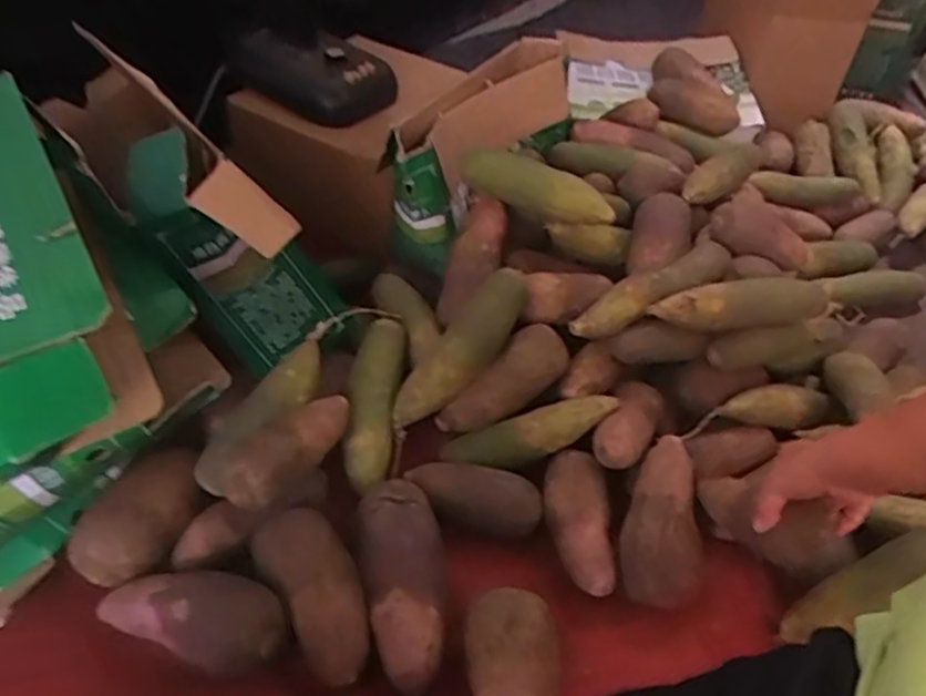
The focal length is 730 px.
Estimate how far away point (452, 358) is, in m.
0.79
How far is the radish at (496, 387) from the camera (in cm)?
83.5
